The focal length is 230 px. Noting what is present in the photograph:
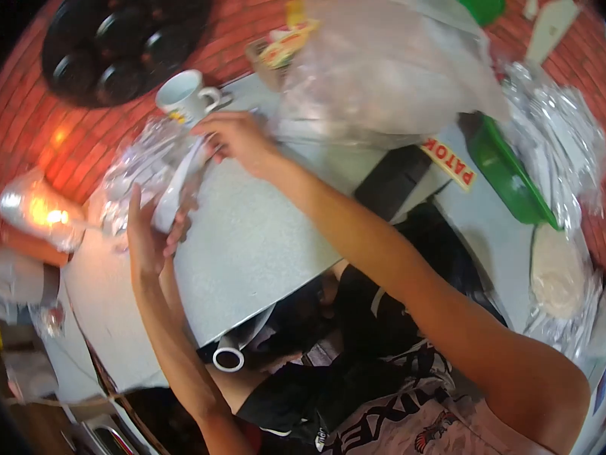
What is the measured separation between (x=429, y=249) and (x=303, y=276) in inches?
18.86

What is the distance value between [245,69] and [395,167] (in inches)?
15.35

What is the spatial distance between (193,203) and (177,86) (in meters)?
0.217

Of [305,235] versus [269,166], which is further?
[305,235]

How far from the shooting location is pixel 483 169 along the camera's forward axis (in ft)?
1.163

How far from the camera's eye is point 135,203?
0.266m

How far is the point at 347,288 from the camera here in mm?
504

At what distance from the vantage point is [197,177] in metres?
0.374

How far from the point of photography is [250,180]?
375mm

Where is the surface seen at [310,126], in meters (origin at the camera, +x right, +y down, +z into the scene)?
(0.009, -0.140, 0.302)

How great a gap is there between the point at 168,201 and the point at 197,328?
0.206 metres

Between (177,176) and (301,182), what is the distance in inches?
7.34

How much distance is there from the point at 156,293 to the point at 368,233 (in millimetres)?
309

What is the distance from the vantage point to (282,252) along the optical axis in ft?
1.163

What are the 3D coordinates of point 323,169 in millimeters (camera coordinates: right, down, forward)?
(34, -99, 385)

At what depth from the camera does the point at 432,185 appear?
0.363 meters

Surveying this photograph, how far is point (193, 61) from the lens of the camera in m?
0.330

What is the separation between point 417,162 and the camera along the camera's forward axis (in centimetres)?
44.7

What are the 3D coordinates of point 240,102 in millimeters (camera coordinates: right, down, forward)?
(-136, -265, 433)
